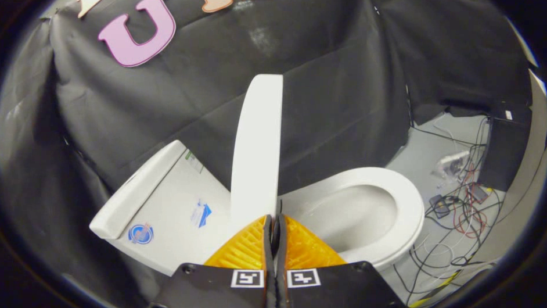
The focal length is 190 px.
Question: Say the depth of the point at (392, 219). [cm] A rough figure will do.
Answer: Looks like 36 cm.

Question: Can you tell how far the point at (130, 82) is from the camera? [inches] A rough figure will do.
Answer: Its depth is about 20 in.

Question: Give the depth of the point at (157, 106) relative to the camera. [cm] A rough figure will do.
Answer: Approximately 59 cm.

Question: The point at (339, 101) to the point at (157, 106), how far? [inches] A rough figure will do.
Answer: About 31 in apart.

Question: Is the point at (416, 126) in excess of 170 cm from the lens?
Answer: no

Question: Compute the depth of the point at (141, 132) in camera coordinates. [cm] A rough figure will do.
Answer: Roughly 60 cm from the viewpoint.

